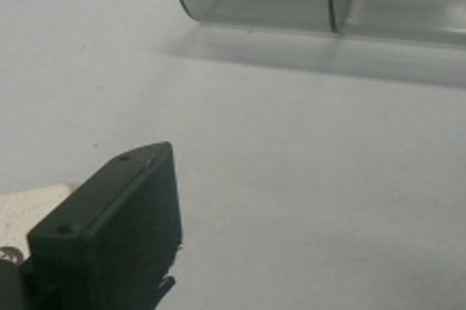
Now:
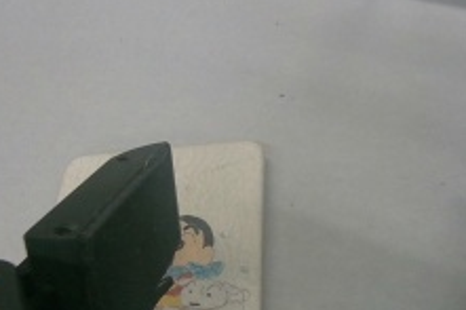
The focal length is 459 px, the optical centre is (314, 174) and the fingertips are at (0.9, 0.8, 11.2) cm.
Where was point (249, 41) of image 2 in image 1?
[75, 104]
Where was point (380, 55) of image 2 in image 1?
[174, 106]
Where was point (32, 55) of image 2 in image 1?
out of view
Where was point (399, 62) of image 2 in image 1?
[188, 110]
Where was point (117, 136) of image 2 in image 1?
out of view
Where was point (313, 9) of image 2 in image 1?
[127, 74]
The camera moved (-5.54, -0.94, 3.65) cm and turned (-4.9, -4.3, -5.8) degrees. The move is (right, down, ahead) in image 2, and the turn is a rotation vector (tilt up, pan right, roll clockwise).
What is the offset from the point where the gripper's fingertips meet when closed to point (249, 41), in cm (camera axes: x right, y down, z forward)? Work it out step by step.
In image 1: (75, 104)
Lens distortion: small
Without the rotation = (75, 104) rotated by (4.9, 4.3, 5.8) degrees = (123, 45)
Disparity in x = 123 - 249 = -126 px
Pixels from centre = 123 - 314 = -191 px
Depth = (focal length × move right - pixels from centre × move ahead) / disparity = (459 × (-5.54) - (-191) × 3.65) / (-126) = (-2542.86 - (-697.15)) / (-126) = -1845.71 / (-126) = 14.6 cm
Right of the camera = (x - centre x) × depth / focal length = (249 - 314) × 14.6 / 459 = -2.1 cm
Down from the camera = (y - centre y) × depth / focal length = (41 - 174) × 14.6 / 459 = -4.2 cm
Offset = (right, down, depth) - fingertips = (-2.1, -4.2, 14.6) - (0.9, 0.8, 11.2) = (-3.0, -5.0, 3.4) cm
Between the fingers? no
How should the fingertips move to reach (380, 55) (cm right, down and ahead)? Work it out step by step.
In image 1: (174, 106)
Lens distortion: small
Without the rotation = (174, 106) rotated by (4.9, 4.3, 5.8) degrees = (218, 55)
Disparity in x = 218 - 380 = -162 px
Pixels from centre = 218 - 314 = -96 px
Depth = (focal length × move right - pixels from centre × move ahead) / disparity = (459 × (-5.54) - (-96) × 3.65) / (-162) = (-2542.86 - (-350.4)) / (-162) = -2192.46 / (-162) = 13.5 cm
Right of the camera = (x - centre x) × depth / focal length = (380 - 314) × 13.5 / 459 = 1.9 cm
Down from the camera = (y - centre y) × depth / focal length = (55 - 174) × 13.5 / 459 = -3.5 cm
Offset = (right, down, depth) - fingertips = (1.9, -3.5, 13.5) - (0.9, 0.8, 11.2) = (1.0, -4.3, 2.3) cm
Between the fingers? no
